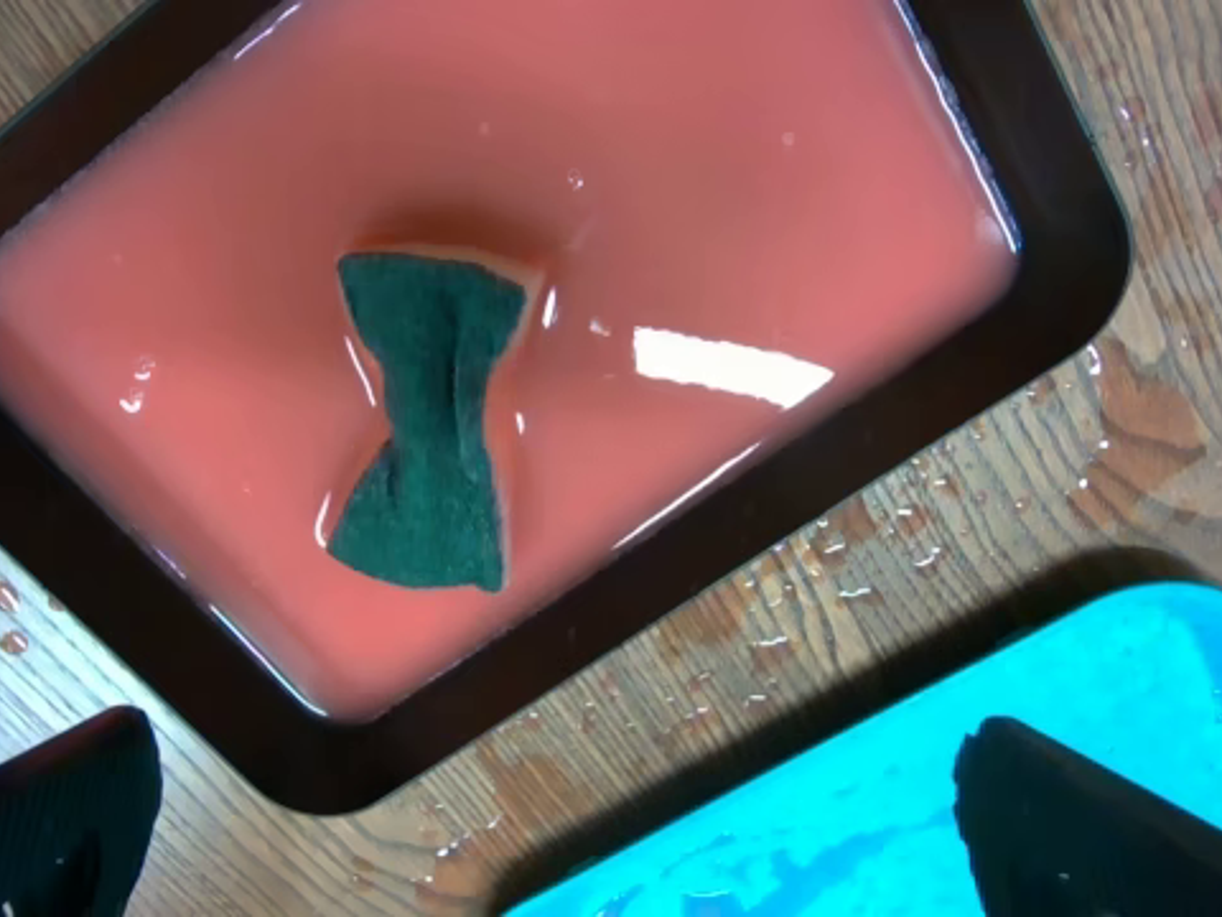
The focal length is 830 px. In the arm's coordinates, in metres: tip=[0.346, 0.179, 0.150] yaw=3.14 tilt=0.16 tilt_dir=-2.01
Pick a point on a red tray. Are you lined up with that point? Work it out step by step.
Red tray: pixel (762, 179)
Where the gripper would land: (522, 419)
Error right in the image: about 0.064 m
Error up in the image: about 0.065 m
Image right, in the arm's axes = (cos(yaw), sin(yaw)) = (cos(3.14), sin(3.14)) = (-1.000, 0.002)
Image up, in the arm's axes = (-sin(yaw), cos(yaw)) = (-0.002, -1.000)
Move = error right * image right + error up * image up = 0.064 * (-1.000, 0.002) + 0.065 * (-0.002, -1.000) = (-0.064, -0.065) m
Goal = tip + move = (0.346, 0.179) + (-0.064, -0.065) = (0.282, 0.114) m
Length of the move = sqrt((-0.064)^2 + (-0.065)^2) = 0.091 m
Lined up (within 0.02 m)? 0.091 >= 0.02, so no
